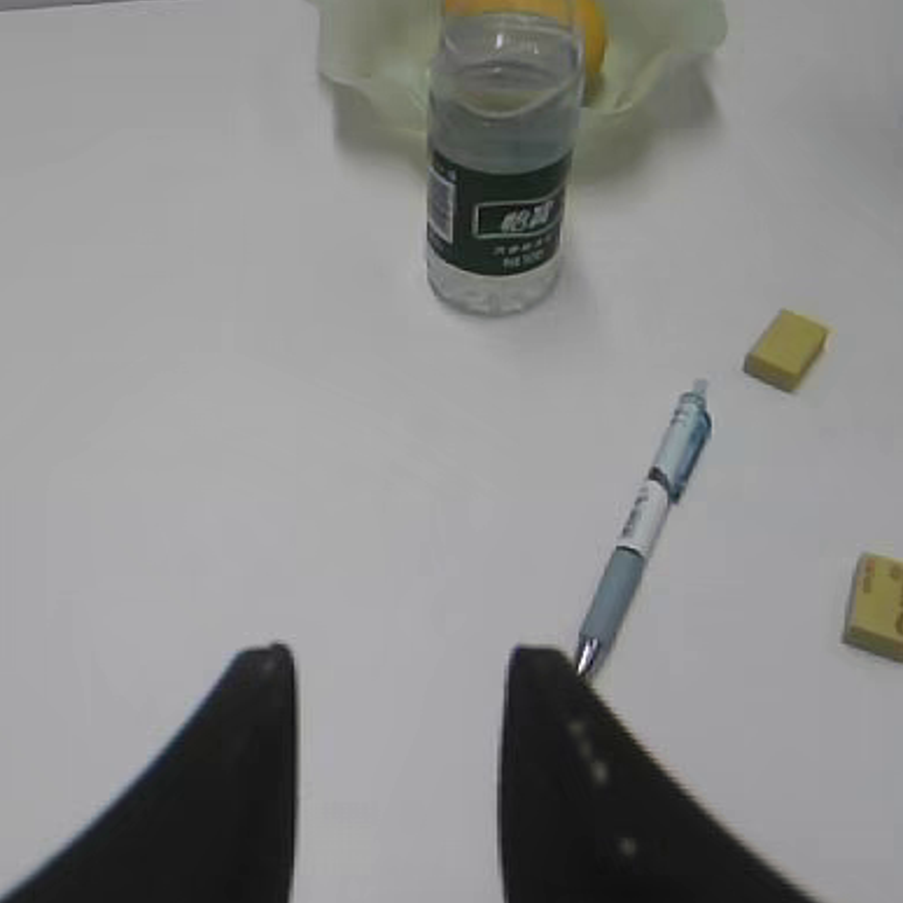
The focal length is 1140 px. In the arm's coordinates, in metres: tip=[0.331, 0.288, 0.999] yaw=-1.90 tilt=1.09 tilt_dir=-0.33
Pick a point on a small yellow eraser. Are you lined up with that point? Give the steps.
Small yellow eraser: at (887, 598)
Spot straight below the gripper: below the image
Offset right in the image ≈ 0.169 m
Offset up in the image ≈ 0.157 m
Image right, in the arm's axes = (cos(yaw), sin(yaw)) = (cos(-1.90), sin(-1.90)) = (-0.323, -0.946)
Image up, in the arm's axes = (-sin(yaw), cos(yaw)) = (0.946, -0.323)
Move = offset right × image right + offset up × image up = 0.169 × (-0.323, -0.946) + 0.157 × (0.946, -0.323) = (0.094, -0.211) m
Goal = tip + move = (0.331, 0.288) + (0.094, -0.211) = (0.425, 0.077) m
Length of the move = √(0.094² + (-0.211)²) = 0.231 m
Lined up (within 0.02 m)? 0.231 ≥ 0.02, so no
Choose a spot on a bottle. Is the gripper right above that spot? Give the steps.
Bottle: at (507, 66)
Spot straight below the gripper: below the image
Offset right in the image ≈ 0.045 m
Offset up in the image ≈ 0.320 m
Image right, in the arm's axes = (cos(yaw), sin(yaw)) = (cos(-1.90), sin(-1.90)) = (-0.323, -0.946)
Image up, in the arm's axes = (-sin(yaw), cos(yaw)) = (0.946, -0.323)
Move = offset right × image right + offset up × image up = 0.045 × (-0.323, -0.946) + 0.320 × (0.946, -0.323) = (0.288, -0.146) m
Goal = tip + move = (0.331, 0.288) + (0.288, -0.146) = (0.619, 0.142) m
Length of the move = √(0.288² + (-0.146)²) = 0.323 m
Lined up (within 0.02 m)? 0.323 ≥ 0.02, so no
